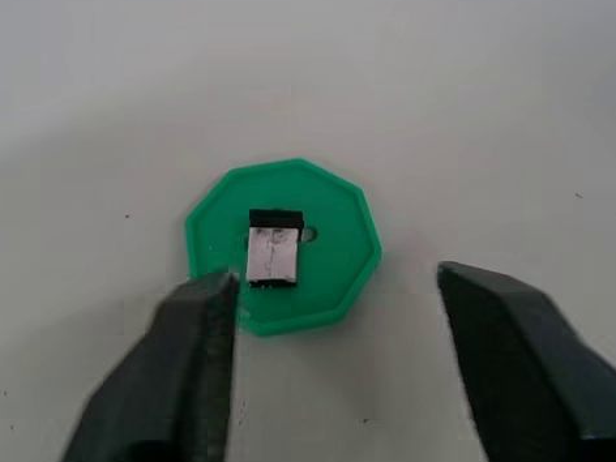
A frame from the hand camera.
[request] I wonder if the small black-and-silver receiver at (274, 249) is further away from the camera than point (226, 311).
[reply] Yes.
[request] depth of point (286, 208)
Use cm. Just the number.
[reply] 13.8
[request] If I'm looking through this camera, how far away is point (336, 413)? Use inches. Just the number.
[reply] 4.2
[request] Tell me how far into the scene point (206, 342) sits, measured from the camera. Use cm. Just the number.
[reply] 7.2
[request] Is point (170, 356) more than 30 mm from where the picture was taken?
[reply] Yes.
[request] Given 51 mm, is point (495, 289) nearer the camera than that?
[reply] No.
